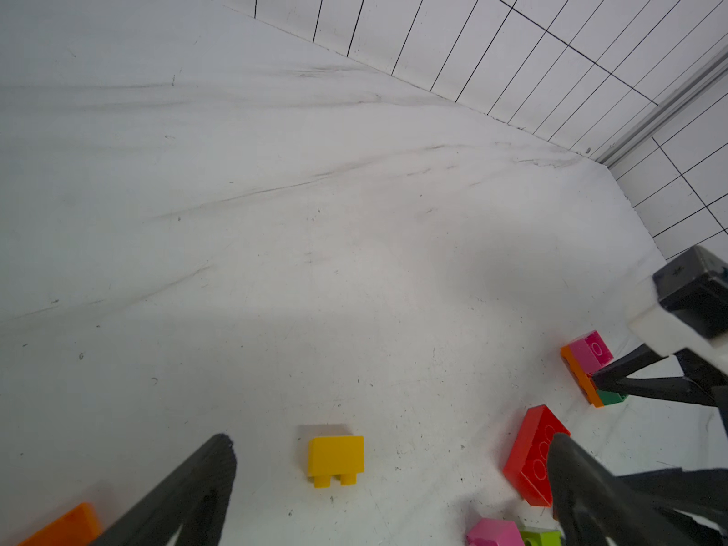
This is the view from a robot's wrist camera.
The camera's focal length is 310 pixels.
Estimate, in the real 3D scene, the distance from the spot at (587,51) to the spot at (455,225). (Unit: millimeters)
439
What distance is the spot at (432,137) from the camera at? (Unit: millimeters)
428
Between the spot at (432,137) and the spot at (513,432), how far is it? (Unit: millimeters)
355
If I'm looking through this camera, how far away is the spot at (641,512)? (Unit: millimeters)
60
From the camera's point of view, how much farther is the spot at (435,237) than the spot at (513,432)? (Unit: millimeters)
78
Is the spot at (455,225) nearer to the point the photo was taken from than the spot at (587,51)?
Yes
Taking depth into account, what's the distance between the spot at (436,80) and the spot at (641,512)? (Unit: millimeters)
580
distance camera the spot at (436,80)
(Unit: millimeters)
514
